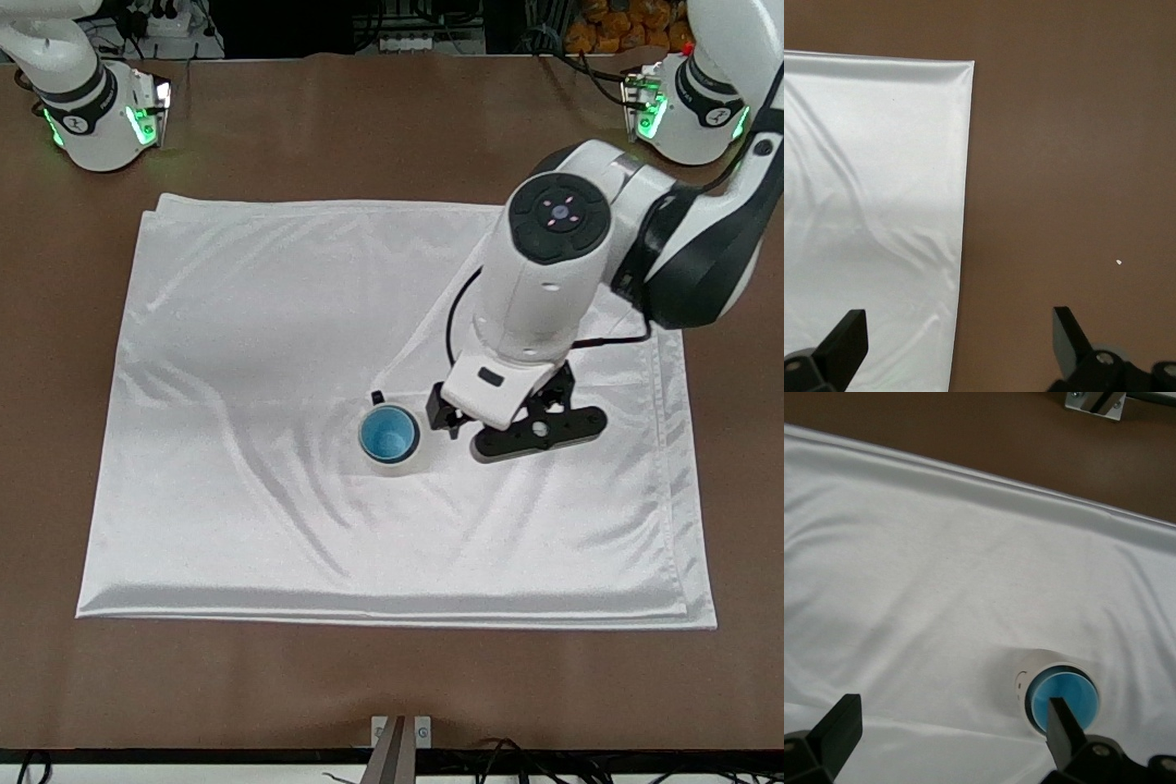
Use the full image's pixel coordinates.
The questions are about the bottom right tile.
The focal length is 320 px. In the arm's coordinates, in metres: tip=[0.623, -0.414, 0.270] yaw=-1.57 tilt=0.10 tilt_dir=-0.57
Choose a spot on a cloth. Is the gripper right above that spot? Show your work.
Cloth: pixel (916, 555)
Going straight down, the gripper lands at: (957, 636)
Error right in the picture ≈ -0.054 m
Error up in the picture ≈ 0.112 m
Picture right, in the arm's axes = (cos(yaw), sin(yaw)) = (cos(-1.57), sin(-1.57)) = (0.001, -1.000)
Picture up, in the arm's axes = (-sin(yaw), cos(yaw)) = (1.000, 0.001)
Move = error right * picture right + error up * picture up = -0.054 * (0.001, -1.000) + 0.112 * (1.000, 0.001) = (0.112, 0.054) m
Goal = tip + move = (0.623, -0.414) + (0.112, 0.054) = (0.735, -0.360) m
Distance to move = sqrt(0.112^2 + 0.054^2) = 0.124 m
Lined up (within 0.02 m)? 0.124 >= 0.02, so no
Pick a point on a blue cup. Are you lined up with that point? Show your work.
Blue cup: pixel (1075, 695)
Going straight down, the gripper lands at: (957, 636)
Error right in the picture ≈ 0.126 m
Error up in the picture ≈ -0.053 m
Picture right, in the arm's axes = (cos(yaw), sin(yaw)) = (cos(-1.57), sin(-1.57)) = (0.001, -1.000)
Picture up, in the arm's axes = (-sin(yaw), cos(yaw)) = (1.000, 0.001)
Move = error right * picture right + error up * picture up = 0.126 * (0.001, -1.000) + (-0.053) * (1.000, 0.001) = (-0.053, -0.126) m
Goal = tip + move = (0.623, -0.414) + (-0.053, -0.126) = (0.570, -0.540) m
Distance to move = sqrt((-0.053)^2 + (-0.126)^2) = 0.137 m
Lined up (within 0.02 m)? 0.137 >= 0.02, so no
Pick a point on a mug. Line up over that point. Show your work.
Mug: pixel (1026, 678)
Going straight down, the gripper lands at: (957, 636)
Error right in the picture ≈ 0.080 m
Error up in the picture ≈ -0.042 m
Picture right, in the arm's axes = (cos(yaw), sin(yaw)) = (cos(-1.57), sin(-1.57)) = (0.001, -1.000)
Picture up, in the arm's axes = (-sin(yaw), cos(yaw)) = (1.000, 0.001)
Move = error right * picture right + error up * picture up = 0.080 * (0.001, -1.000) + (-0.042) * (1.000, 0.001) = (-0.042, -0.080) m
Goal = tip + move = (0.623, -0.414) + (-0.042, -0.080) = (0.581, -0.494) m
Distance to move = sqrt((-0.042)^2 + (-0.080)^2) = 0.090 m
Already lined up (within 0.02 m)? 0.090 >= 0.02, so no
